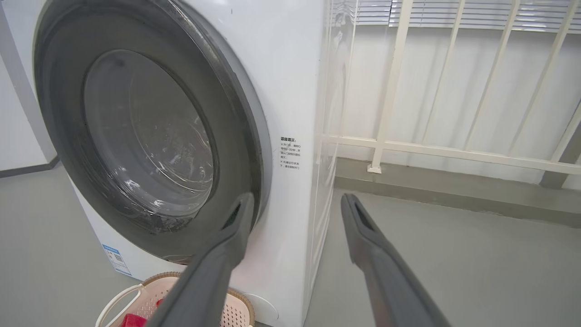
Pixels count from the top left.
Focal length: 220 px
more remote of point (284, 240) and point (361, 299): point (361, 299)
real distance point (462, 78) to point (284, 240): 122.2 cm
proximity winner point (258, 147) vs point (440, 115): point (258, 147)
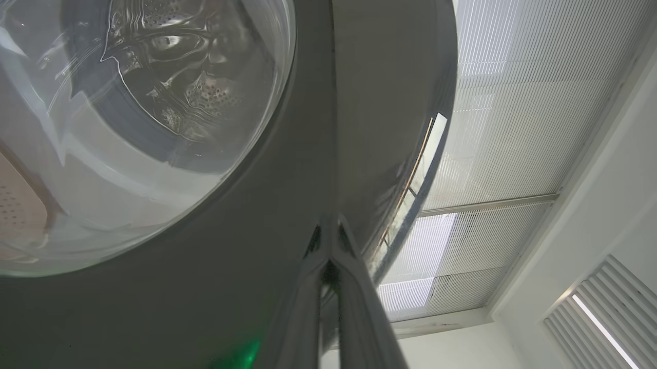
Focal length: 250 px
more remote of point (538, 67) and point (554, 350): point (554, 350)
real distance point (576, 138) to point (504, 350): 192.1 cm
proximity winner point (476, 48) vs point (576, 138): point (476, 48)
